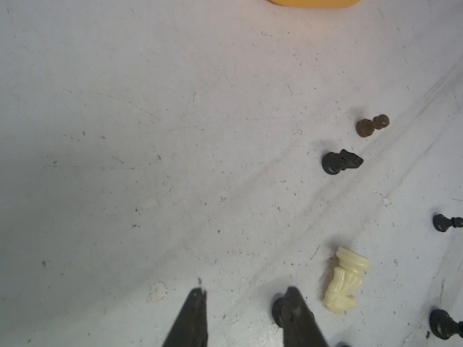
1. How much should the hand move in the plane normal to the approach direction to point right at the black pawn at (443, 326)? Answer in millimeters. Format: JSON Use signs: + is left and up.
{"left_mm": -169, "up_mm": -154}
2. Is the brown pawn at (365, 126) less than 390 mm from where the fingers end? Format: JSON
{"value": true}
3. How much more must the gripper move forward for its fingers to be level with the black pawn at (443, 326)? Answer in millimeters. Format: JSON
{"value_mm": 87}
